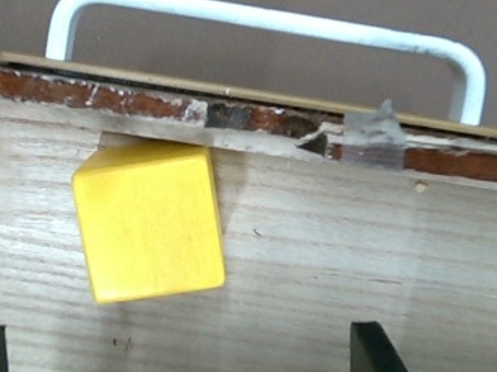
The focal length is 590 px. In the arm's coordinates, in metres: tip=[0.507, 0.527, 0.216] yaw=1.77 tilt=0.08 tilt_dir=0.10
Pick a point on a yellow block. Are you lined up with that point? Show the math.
Yellow block: pixel (145, 196)
Spot straight below the gripper: (187, 264)
Gap right in the picture ≈ -0.014 m
Gap up in the picture ≈ 0.025 m
Picture right, in the arm's axes = (cos(yaw), sin(yaw)) = (cos(1.77), sin(1.77)) = (-0.198, 0.980)
Picture up, in the arm's axes = (-sin(yaw), cos(yaw)) = (-0.980, -0.198)
Move = gap right × picture right + gap up × picture up = -0.014 × (-0.198, 0.980) + 0.025 × (-0.980, -0.198) = (-0.022, -0.019) m
Target = tip + move = (0.507, 0.527) + (-0.022, -0.019) = (0.485, 0.508) m
Length of the move = √((-0.022)² + (-0.019)²) = 0.029 m
Lined up (within 0.02 m)? 0.029 ≥ 0.02, so no
